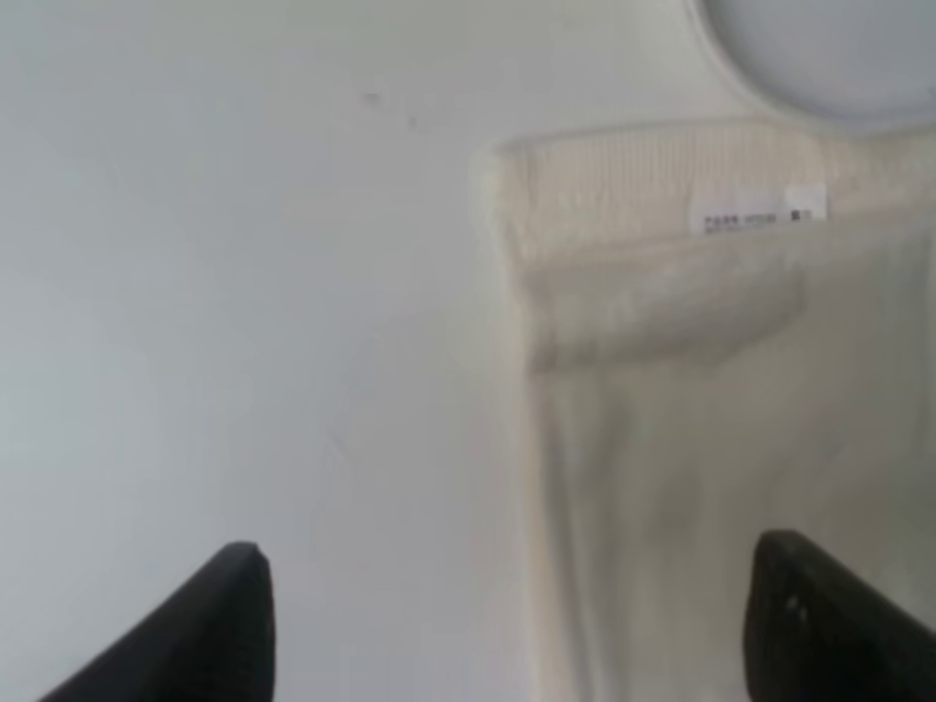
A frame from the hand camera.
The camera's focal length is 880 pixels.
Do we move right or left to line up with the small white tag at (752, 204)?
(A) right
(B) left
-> (A)
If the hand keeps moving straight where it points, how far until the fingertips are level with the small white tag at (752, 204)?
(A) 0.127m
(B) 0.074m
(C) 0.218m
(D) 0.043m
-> (B)
